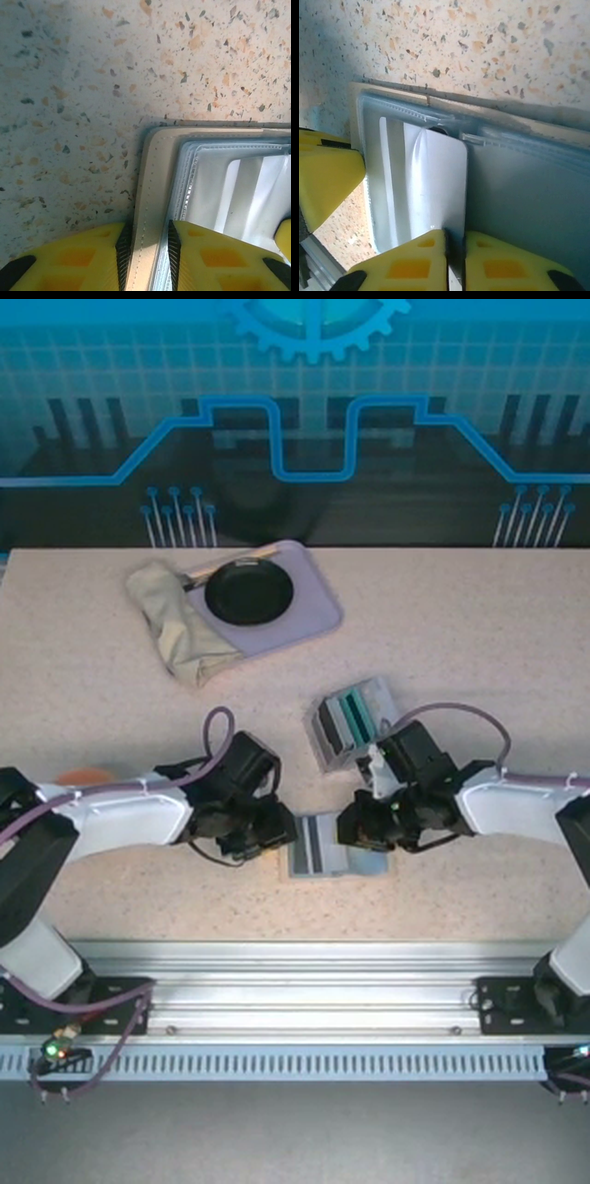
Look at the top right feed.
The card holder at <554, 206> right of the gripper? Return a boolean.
True
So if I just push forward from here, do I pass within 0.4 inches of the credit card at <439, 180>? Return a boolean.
False
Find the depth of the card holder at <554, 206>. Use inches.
2.8 inches
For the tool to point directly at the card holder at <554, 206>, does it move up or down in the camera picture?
Up
